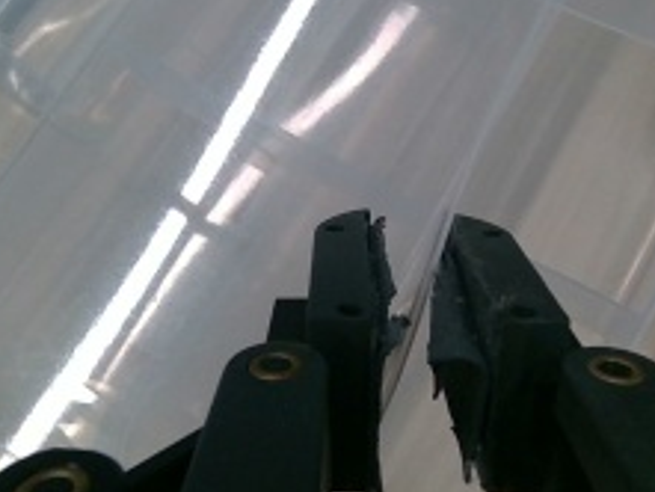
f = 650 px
Checking: how far is the point at column 573, row 191 from the point at column 203, row 451?
A. 200.9cm
B. 53.1cm
C. 27.3cm
D. 103.3cm
C. 27.3cm

From where this photo was taken, how far away is the point at column 203, row 451?
A. 0.8cm
B. 3.2cm
C. 6.1cm
D. 1.6cm
C. 6.1cm

what depth is the point at column 19, row 369 at
A. 41.5cm
B. 29.0cm
B. 29.0cm

What distance is the point at column 7, row 410 from the camera at?
A. 44.7cm
B. 11.5cm
C. 18.1cm
D. 28.5cm
D. 28.5cm

